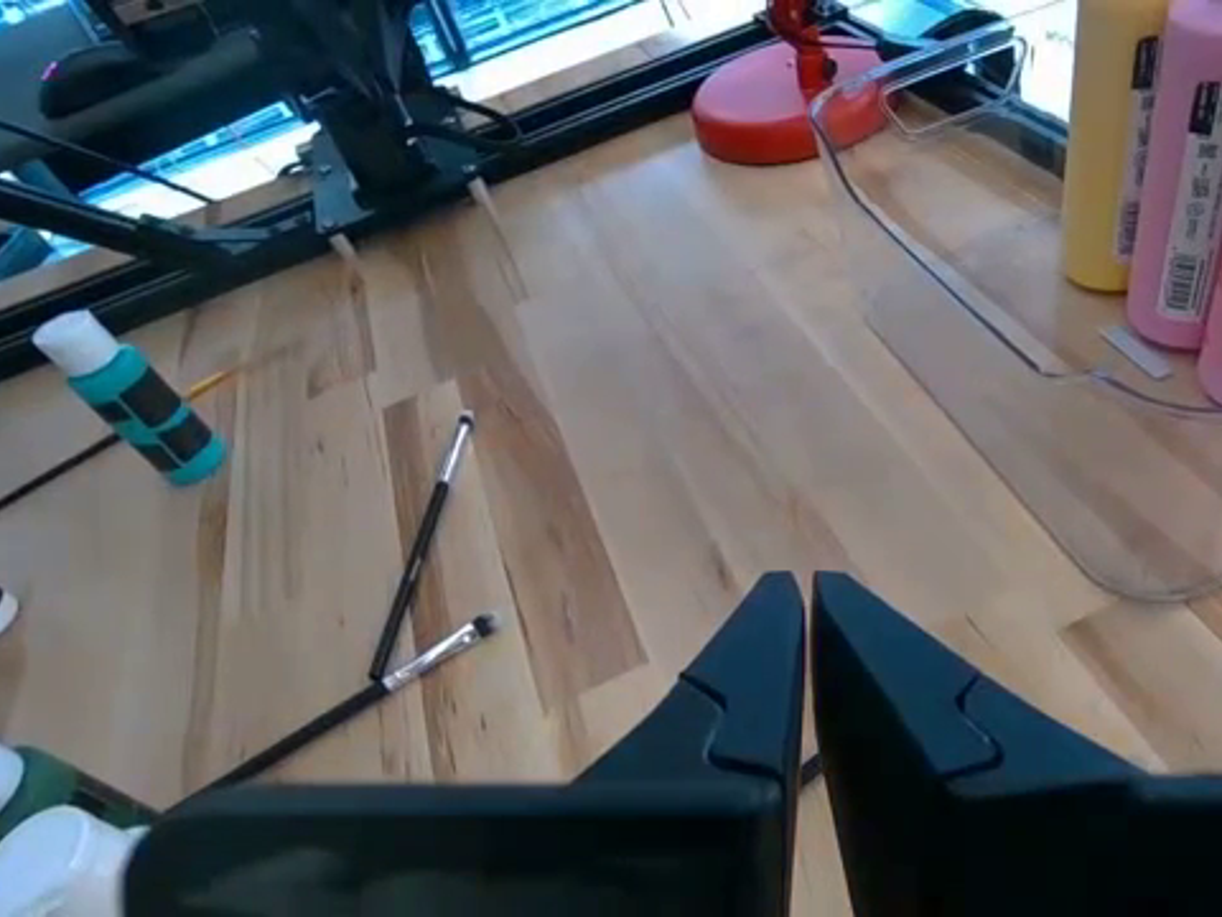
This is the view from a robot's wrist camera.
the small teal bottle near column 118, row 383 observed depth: 405 mm.
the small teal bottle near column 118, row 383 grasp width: 32 mm.
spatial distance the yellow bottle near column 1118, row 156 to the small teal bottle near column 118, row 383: 480 mm.
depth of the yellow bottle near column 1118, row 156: 346 mm.
